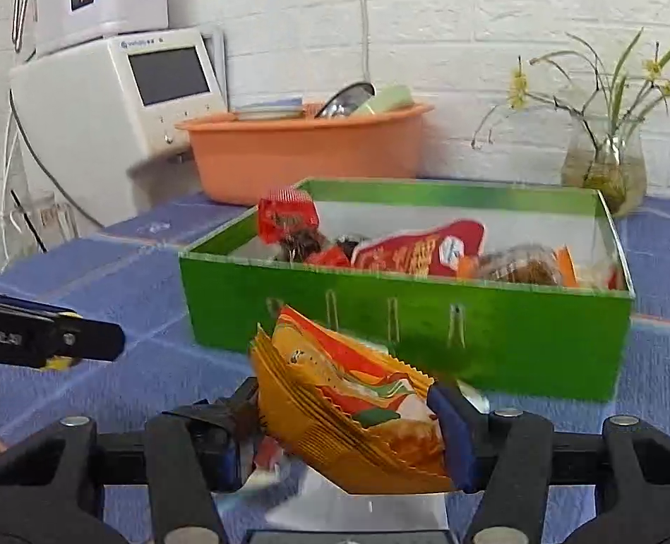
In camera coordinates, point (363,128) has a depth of 23 in.
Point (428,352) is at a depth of 12 in.
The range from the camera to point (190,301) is 14 in.
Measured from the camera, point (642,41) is 23 in away.
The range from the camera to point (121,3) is 30 in.
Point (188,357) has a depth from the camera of 14 in.
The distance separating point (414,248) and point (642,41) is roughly 20 in.
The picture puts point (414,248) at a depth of 15 in.
